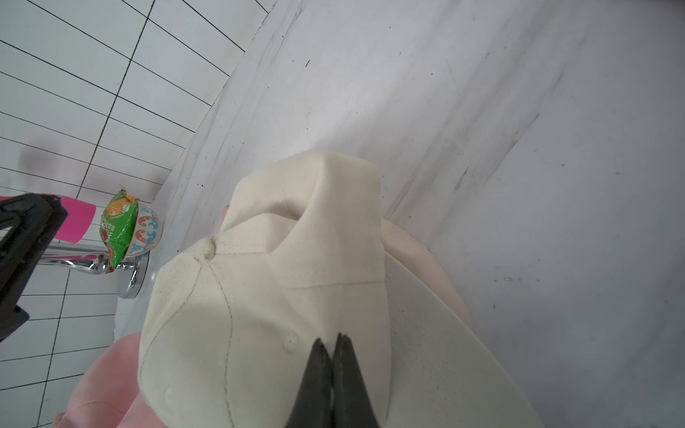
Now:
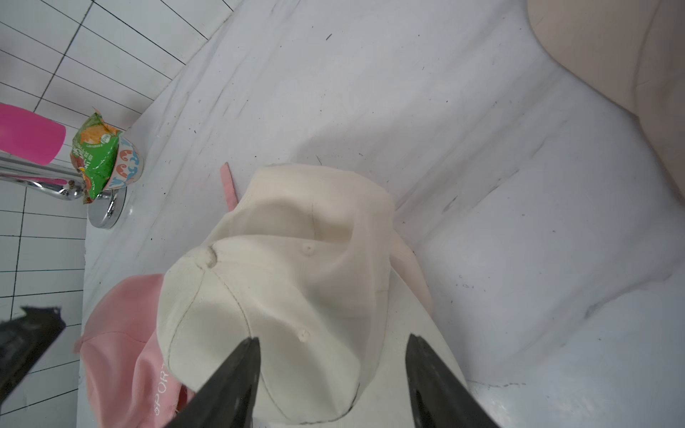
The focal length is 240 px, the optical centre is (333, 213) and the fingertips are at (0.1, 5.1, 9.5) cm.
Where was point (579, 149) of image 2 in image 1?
[613, 63]
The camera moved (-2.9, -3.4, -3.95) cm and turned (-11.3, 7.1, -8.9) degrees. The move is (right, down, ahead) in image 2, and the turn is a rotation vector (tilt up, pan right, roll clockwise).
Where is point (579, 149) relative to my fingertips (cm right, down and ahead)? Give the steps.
In image 1: (613, 63)
Lens distortion: small
With the camera's turn undone = (613, 63) rotated by (11.3, -7.1, 8.9) degrees = (602, 61)
Shift in y = 61 - 149 = -88 px
Pixels from centre = 61 - 213 = -152 px
Depth = (focal length * move down - pixels from centre * move ahead) / shift = (240 * (-3.4) - (-152) * (-3.95)) / (-88) = (-816 - 600.4) / (-88) = -1416.4 / (-88) = 16.1 cm
Right of the camera ~ 16.5 cm
Down from the camera ~ -4.0 cm
From the fingertips = (right, down, depth) - fingertips = (16.5, -4.0, 16.1) - (0.1, 5.1, 9.5) = (16.4, -9.1, 6.6) cm
Is that point where the fingertips would close? no
